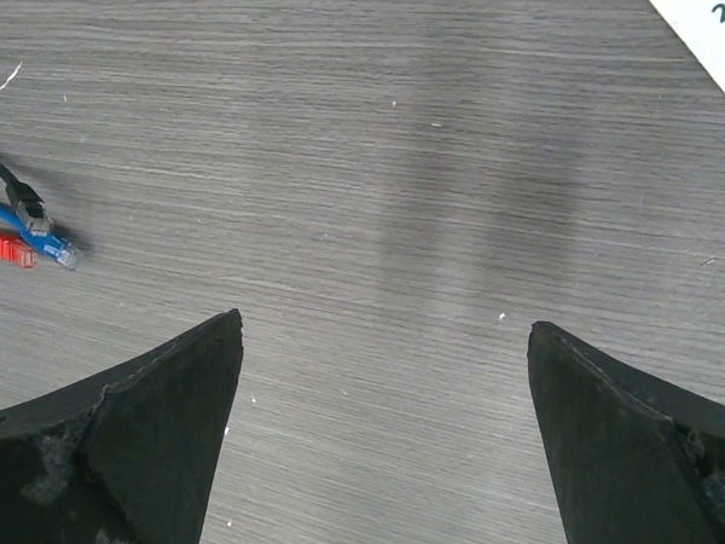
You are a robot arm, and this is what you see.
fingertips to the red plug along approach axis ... 127mm.
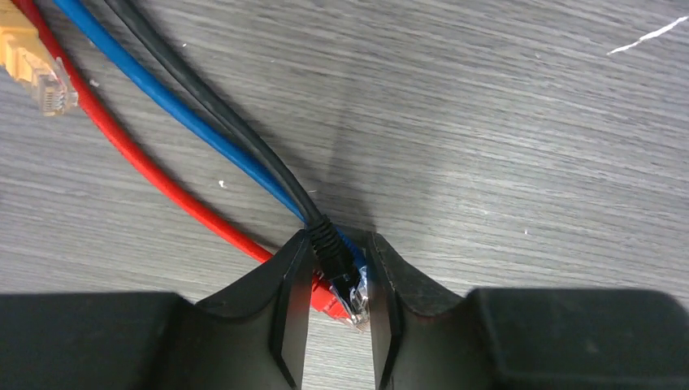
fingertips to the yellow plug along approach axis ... 10mm.
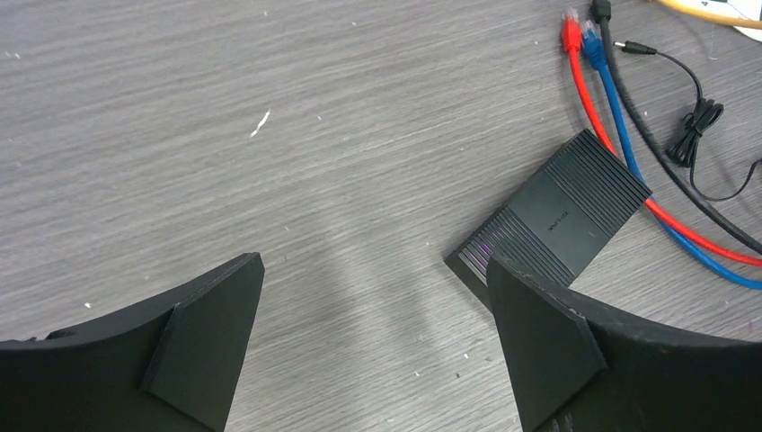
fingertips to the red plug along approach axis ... 244mm.
